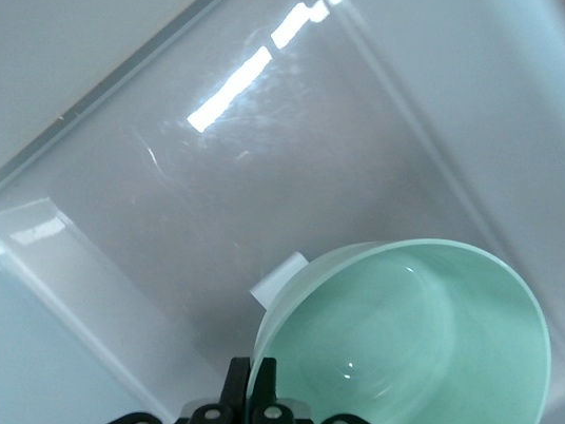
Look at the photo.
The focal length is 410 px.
Find which of the spot at 489,327 and the spot at 58,289 lies farther from the camera. the spot at 58,289
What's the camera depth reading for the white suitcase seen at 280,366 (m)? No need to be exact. No white suitcase in view, so I can't say.
0.46 metres: is the bowl seen at 412,350 farther than that from the camera? no
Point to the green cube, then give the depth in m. This image doesn't seem to have a green cube in it.
